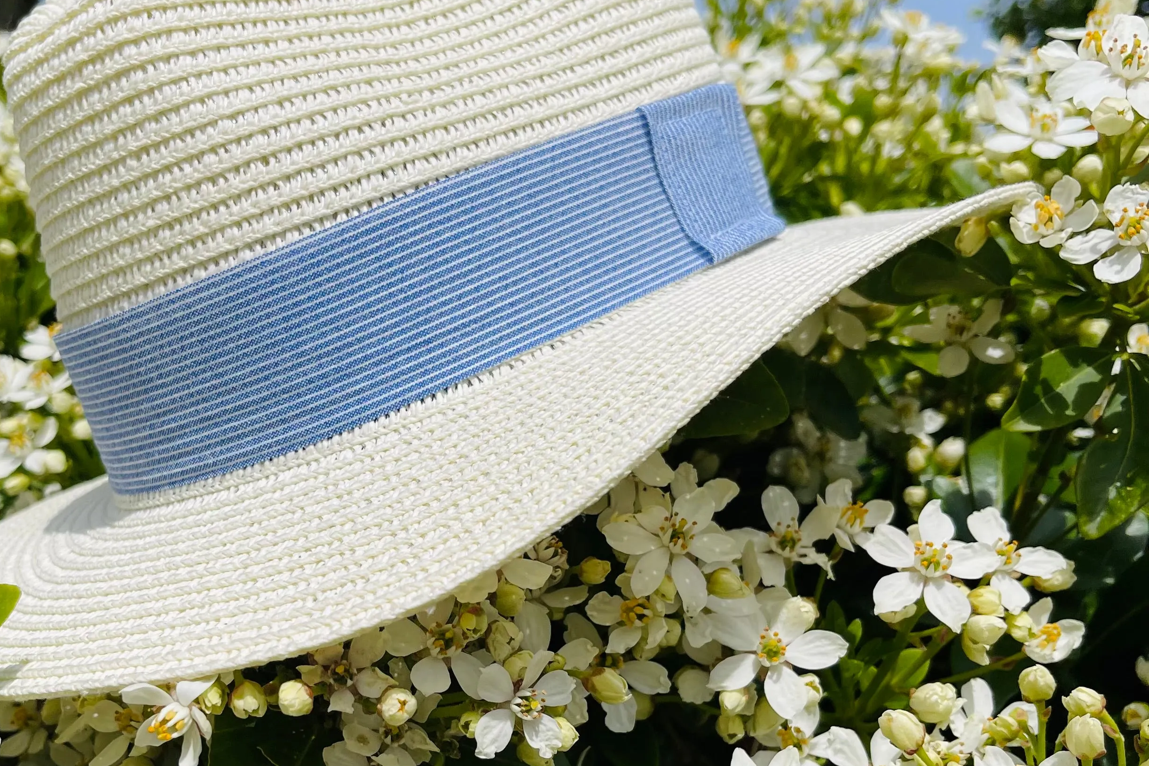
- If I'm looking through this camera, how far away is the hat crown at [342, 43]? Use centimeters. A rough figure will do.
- 42 cm
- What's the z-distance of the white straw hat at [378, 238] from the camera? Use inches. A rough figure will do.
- 16 in
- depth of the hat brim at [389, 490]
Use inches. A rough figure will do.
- 15 in
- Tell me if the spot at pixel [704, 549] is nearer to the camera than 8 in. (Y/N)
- N
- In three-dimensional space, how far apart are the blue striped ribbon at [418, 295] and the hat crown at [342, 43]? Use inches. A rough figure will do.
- 3 in
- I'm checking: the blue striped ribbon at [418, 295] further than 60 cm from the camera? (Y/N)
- N
